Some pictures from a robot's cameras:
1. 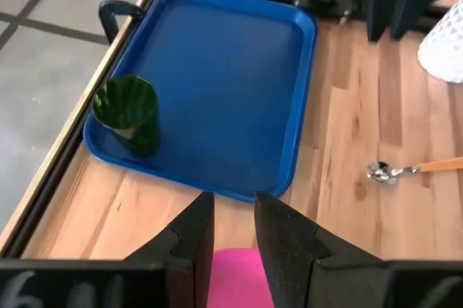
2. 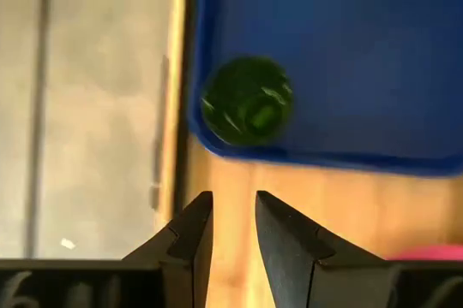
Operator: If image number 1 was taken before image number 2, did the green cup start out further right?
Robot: no
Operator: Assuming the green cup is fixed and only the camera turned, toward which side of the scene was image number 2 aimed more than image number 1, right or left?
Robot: left
